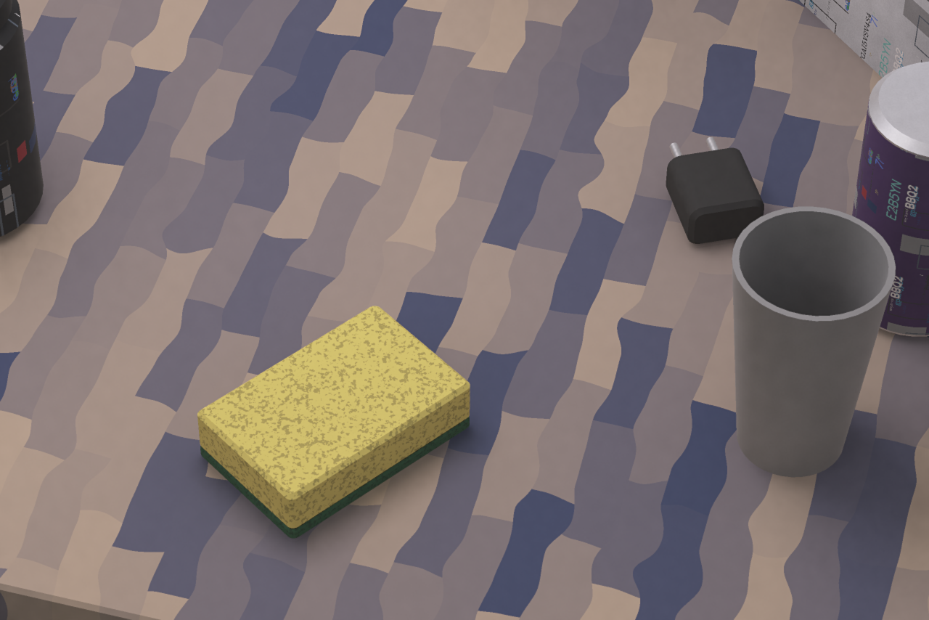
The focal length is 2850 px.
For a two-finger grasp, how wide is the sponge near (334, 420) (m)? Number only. 0.07
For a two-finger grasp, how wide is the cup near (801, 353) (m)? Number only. 0.06
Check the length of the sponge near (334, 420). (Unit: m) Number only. 0.11
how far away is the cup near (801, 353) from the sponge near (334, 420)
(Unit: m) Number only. 0.21
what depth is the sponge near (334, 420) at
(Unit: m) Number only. 1.27
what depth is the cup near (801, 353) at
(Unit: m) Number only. 1.22
